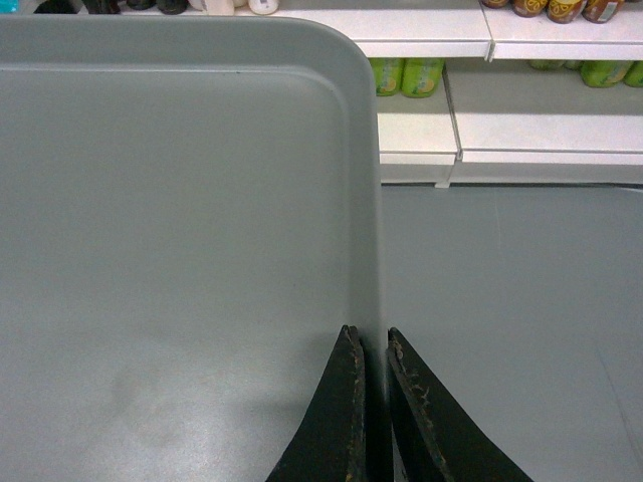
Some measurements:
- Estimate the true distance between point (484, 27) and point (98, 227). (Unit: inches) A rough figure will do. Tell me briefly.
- The 3D distance between point (484, 27) and point (98, 227) comes to 37 inches.
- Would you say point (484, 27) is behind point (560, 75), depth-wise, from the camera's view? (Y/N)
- N.
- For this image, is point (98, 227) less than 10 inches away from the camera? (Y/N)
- Y.
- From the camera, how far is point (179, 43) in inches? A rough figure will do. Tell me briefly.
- Looking through the camera, point (179, 43) is about 6 inches away.
